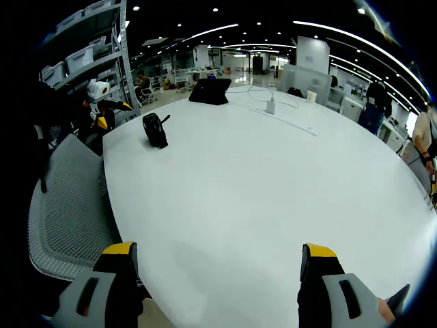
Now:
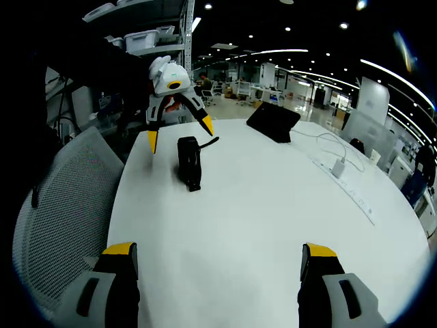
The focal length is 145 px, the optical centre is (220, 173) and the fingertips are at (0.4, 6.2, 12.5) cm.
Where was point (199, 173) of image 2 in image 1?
[164, 135]
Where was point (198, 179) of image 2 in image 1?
[164, 139]
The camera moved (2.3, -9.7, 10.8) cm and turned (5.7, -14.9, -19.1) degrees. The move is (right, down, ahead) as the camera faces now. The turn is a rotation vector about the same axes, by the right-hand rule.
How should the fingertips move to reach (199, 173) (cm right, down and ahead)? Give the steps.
In image 1: (164, 135)
Lens distortion: too large to triangulate
Depth by eye ~ 30.1 cm
Right of the camera = (x - centre x) * depth / focal length = (199 - 220) * 30.1 / 145 = -4.4 cm
Down from the camera = (y - centre y) * depth / focal length = (173 - 173) * 30.1 / 145 = 0.0 cm
From the fingertips = (right, down, depth) - fingertips = (-4.4, 0.0, 30.1) - (0.4, 6.2, 12.5) = (-4.8, -6.2, 17.6) cm
Would the fingertips close on that exact spot? no
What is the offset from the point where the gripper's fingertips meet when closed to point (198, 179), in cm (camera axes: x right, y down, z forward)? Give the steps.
In image 1: (164, 139)
Lens distortion: too large to triangulate
Depth by eye ~ 30.0 cm
Right of the camera ~ -4.6 cm
Down from the camera ~ 1.4 cm
From the fingertips = (right, down, depth) - fingertips = (-4.6, 1.4, 30.0) - (0.4, 6.2, 12.5) = (-5.0, -4.8, 17.5) cm
Would the fingertips close on that exact spot? no
